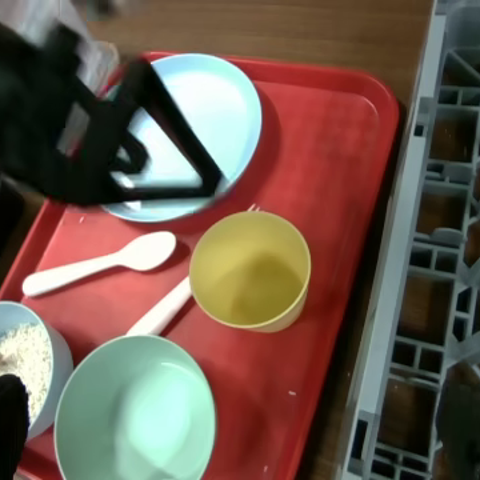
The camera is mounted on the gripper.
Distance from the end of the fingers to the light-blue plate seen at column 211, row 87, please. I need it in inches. ~15.3 inches
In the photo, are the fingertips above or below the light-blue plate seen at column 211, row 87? below
